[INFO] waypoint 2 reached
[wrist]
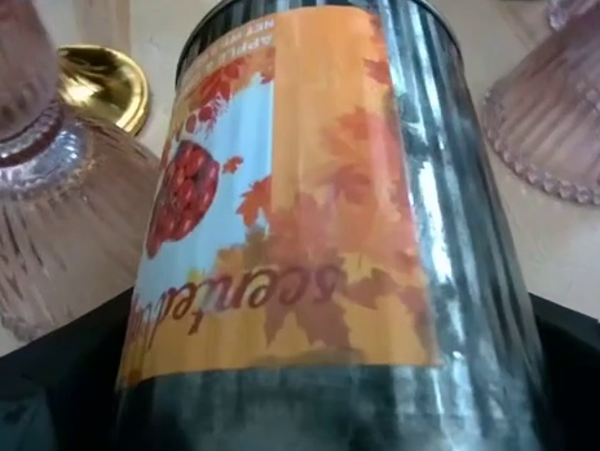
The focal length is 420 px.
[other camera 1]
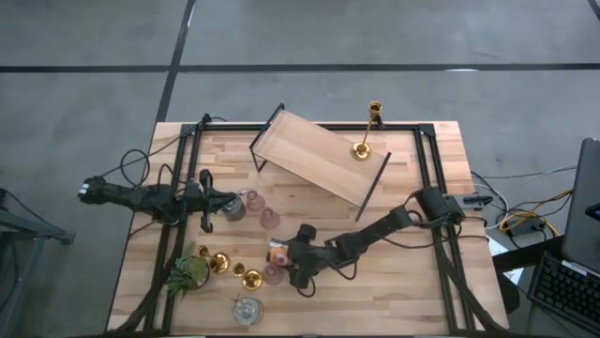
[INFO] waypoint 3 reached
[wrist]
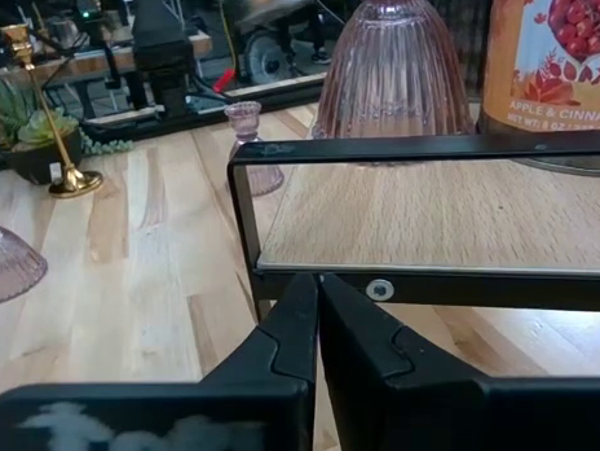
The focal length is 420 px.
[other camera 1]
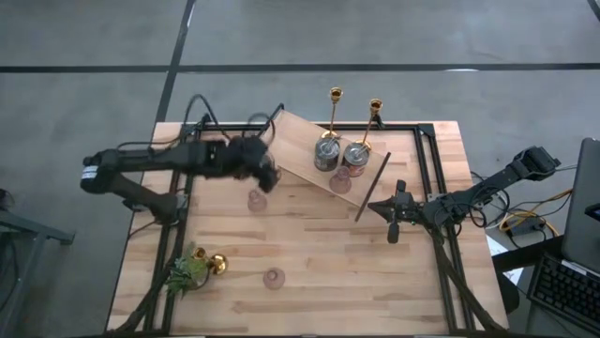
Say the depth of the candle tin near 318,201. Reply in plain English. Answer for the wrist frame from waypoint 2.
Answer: 6.8 centimetres or so.
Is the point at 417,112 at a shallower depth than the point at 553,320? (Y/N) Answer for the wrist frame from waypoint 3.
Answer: Y
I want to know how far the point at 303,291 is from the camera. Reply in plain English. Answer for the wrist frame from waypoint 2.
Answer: Maybe 6.2 centimetres.
